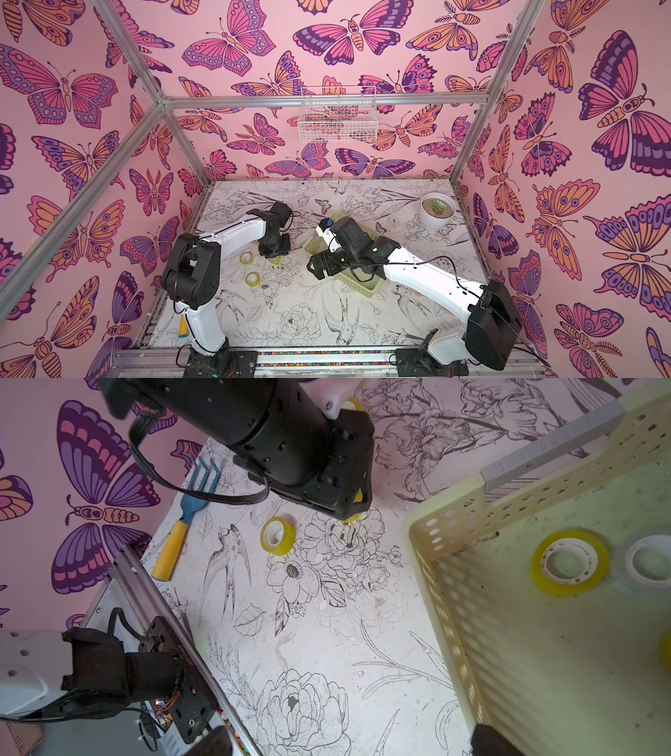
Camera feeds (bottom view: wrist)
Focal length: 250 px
| fingertip distance (the yellow roll at (567,589)) | 22cm |
